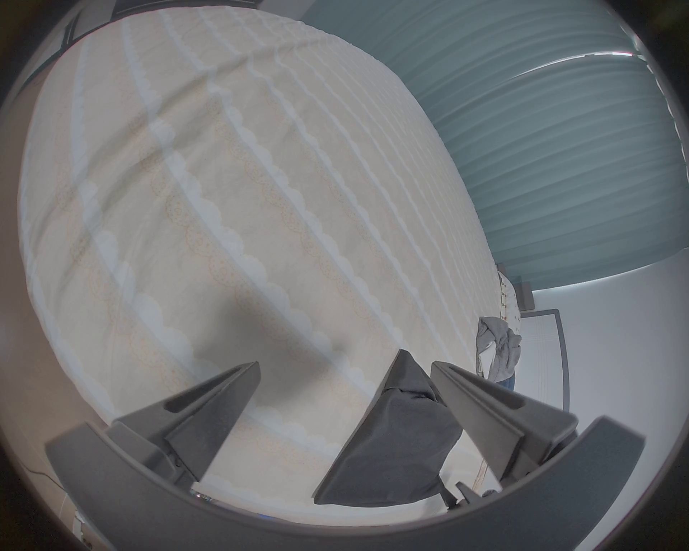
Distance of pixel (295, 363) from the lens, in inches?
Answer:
5.7 inches
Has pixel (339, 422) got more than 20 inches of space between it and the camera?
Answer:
nope
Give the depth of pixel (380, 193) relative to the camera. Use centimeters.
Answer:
26.9 centimeters
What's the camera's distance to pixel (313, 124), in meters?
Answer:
0.206 meters
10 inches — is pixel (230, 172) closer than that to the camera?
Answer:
yep
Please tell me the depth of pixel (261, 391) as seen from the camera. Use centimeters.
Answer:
12.1 centimeters
